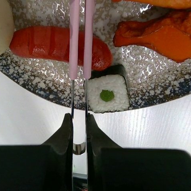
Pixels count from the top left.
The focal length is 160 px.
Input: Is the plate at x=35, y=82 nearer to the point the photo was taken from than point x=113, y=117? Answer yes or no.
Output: Yes.
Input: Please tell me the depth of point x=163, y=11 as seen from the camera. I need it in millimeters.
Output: 120 mm.
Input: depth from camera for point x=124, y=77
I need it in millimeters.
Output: 140 mm.
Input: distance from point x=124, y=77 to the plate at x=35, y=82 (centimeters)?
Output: 10 cm.
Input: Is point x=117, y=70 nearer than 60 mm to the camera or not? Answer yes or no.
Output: No.
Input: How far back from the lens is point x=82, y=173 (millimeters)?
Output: 111 mm.
